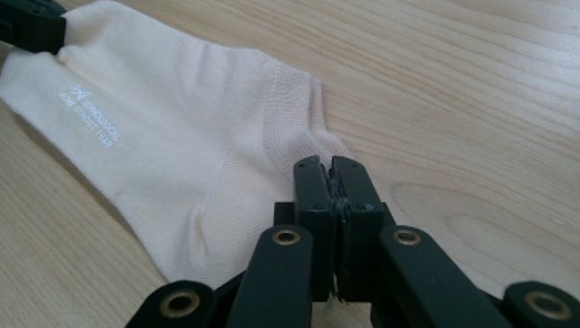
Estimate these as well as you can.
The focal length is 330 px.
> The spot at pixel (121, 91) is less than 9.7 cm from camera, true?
No
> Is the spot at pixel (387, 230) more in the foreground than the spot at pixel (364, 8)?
Yes
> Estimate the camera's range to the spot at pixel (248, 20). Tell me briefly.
Roughly 18.6 cm.
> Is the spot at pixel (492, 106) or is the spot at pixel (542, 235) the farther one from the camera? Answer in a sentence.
The spot at pixel (492, 106), it's more distant.
